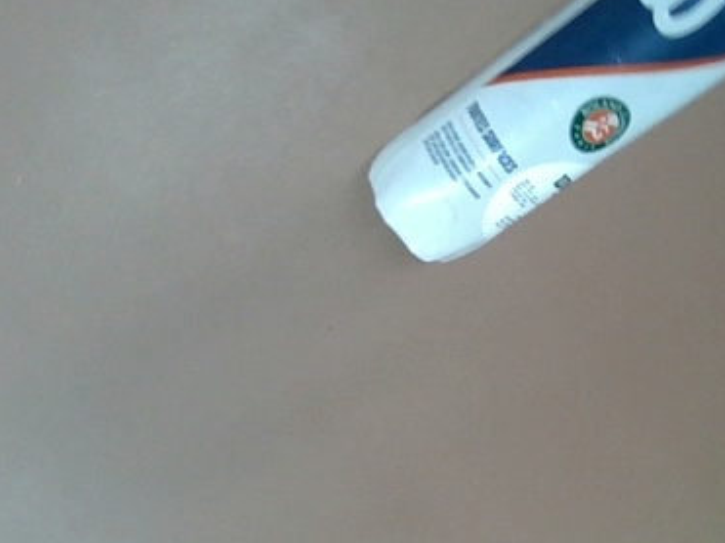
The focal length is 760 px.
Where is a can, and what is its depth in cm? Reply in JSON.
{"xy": [690, 8], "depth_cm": 32.8}
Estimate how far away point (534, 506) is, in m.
0.588
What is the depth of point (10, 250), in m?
0.496
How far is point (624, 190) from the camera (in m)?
0.446
